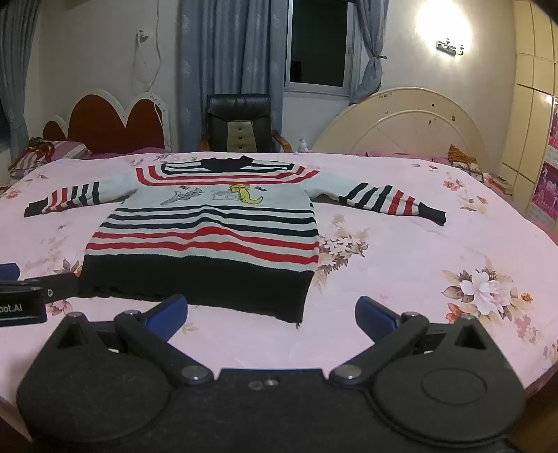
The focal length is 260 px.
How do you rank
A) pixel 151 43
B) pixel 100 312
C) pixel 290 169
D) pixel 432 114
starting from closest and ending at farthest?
pixel 100 312 < pixel 290 169 < pixel 151 43 < pixel 432 114

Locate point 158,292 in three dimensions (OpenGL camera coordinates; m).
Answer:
(-0.161, -0.075, -0.330)

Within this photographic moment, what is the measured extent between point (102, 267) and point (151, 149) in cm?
172.9

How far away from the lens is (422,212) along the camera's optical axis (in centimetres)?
54.9

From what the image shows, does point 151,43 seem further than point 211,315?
Yes

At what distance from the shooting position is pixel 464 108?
5.703ft

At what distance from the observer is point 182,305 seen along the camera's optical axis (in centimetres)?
11.9

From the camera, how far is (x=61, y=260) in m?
0.363

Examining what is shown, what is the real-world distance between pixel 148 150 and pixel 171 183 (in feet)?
4.642

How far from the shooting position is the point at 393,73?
5.318ft

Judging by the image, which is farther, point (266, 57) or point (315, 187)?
point (266, 57)

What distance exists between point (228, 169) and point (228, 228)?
308mm

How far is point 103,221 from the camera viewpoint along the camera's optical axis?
18.62 inches

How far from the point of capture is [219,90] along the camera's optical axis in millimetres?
1590

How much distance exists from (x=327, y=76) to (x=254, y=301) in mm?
2019

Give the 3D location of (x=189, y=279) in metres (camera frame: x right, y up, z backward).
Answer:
(-0.123, -0.059, -0.359)

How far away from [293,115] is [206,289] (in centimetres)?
186.0

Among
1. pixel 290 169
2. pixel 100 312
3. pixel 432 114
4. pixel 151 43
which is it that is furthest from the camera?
pixel 432 114

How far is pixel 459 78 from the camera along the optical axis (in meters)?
1.581

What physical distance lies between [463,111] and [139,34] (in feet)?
9.392

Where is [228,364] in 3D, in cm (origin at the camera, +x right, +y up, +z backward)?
(-5.0, -13.8, -25.9)

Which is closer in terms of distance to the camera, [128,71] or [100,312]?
[100,312]

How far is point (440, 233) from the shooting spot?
49.9cm
